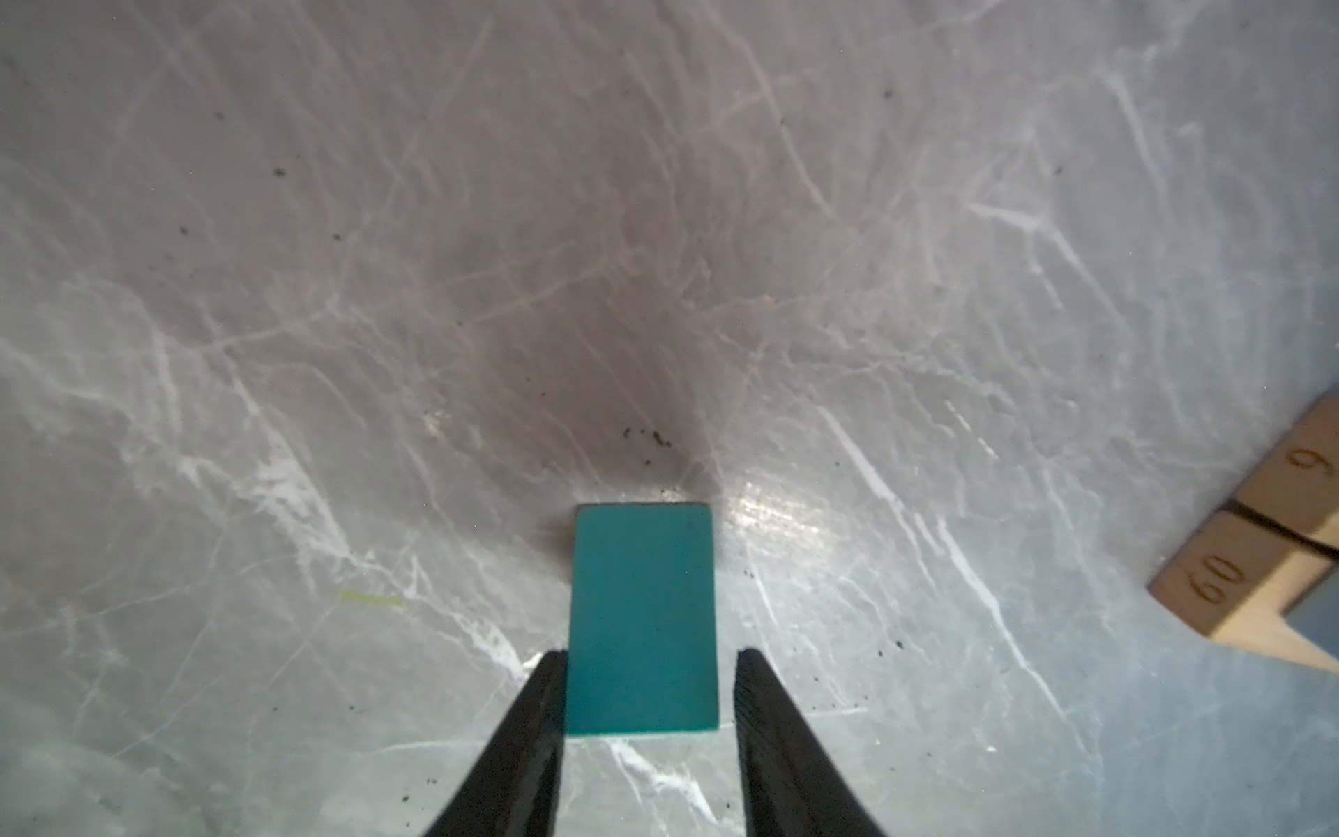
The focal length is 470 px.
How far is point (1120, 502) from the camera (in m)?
0.106
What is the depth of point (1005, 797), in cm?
15.0
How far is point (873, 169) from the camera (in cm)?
7.8
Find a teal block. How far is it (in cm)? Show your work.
Pixel: (644, 585)
Endpoints: (571, 620), (714, 618)
Size in pixels = √((714 - 571)² + (620 - 618)²) = 143 px
Physical size ≈ 2.7 cm
Distance = focal length × physical size / size in pixels = 470 × 2.7 / 143 = 8.9 cm
